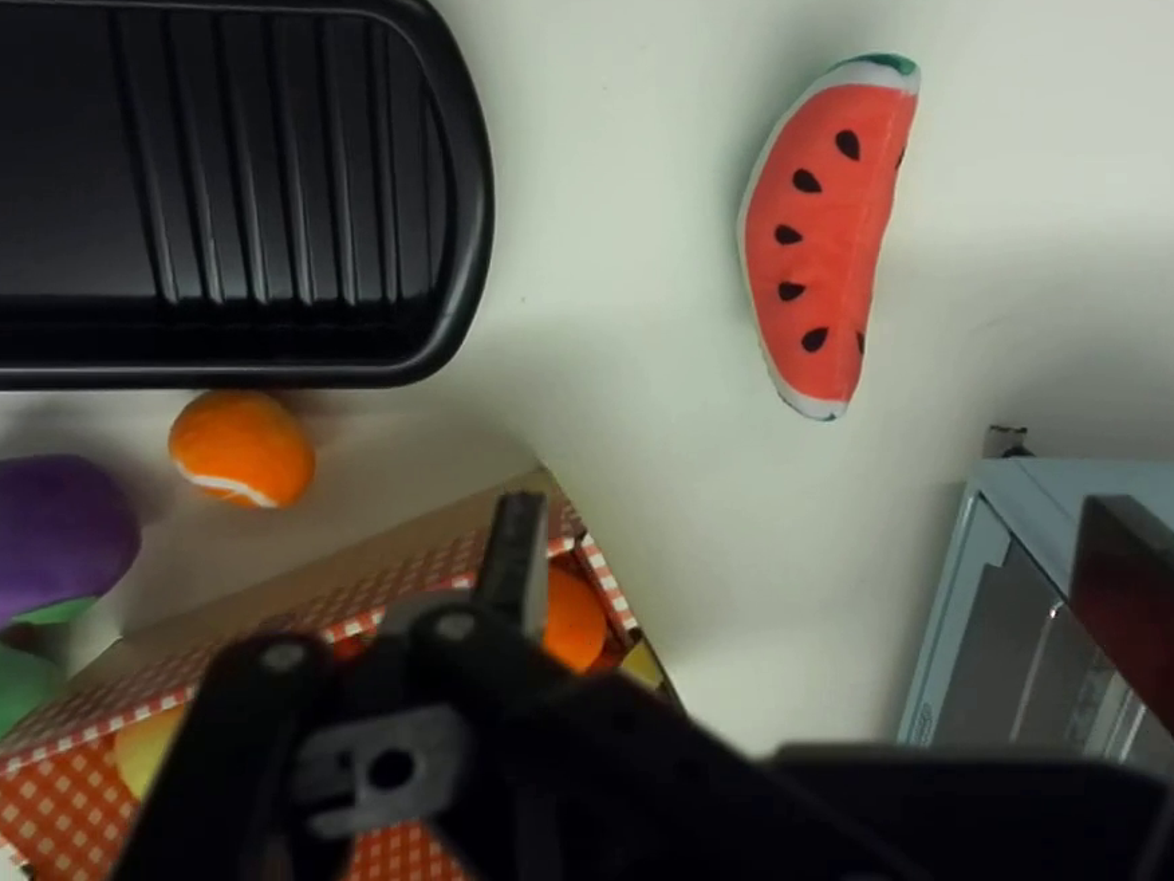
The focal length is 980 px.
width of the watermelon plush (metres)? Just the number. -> 0.054
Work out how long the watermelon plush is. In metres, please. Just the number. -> 0.126
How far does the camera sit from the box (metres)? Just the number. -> 0.401
